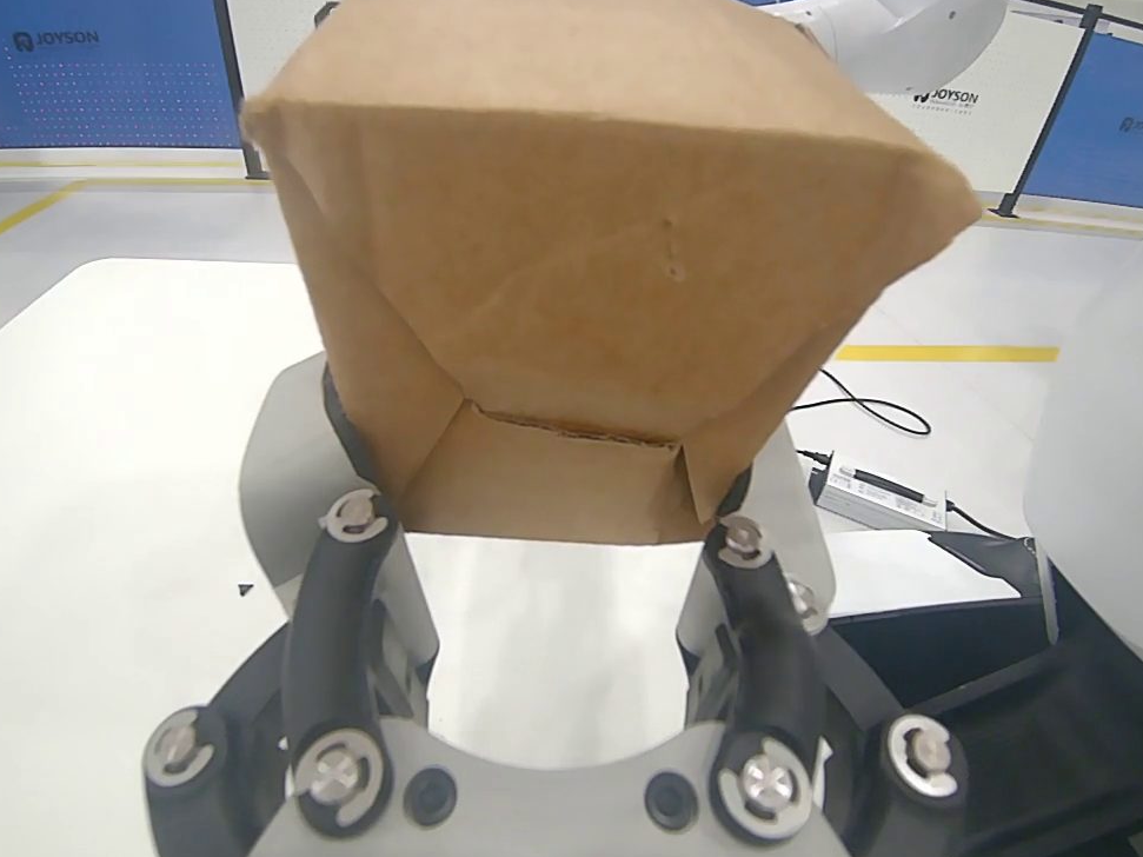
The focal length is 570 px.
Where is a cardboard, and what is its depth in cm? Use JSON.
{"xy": [589, 212], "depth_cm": 6.2}
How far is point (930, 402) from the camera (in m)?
1.628
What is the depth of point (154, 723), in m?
0.235
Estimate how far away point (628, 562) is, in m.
0.340
